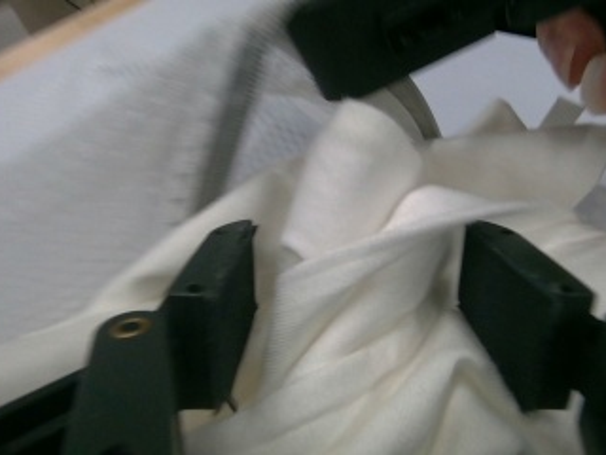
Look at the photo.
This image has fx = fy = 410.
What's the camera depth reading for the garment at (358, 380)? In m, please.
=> 0.090 m
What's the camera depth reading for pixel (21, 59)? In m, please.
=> 0.376 m
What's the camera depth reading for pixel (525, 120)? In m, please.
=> 0.241 m
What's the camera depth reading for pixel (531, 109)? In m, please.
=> 0.246 m
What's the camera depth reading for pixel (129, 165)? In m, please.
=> 0.251 m
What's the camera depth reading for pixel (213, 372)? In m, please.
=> 0.073 m
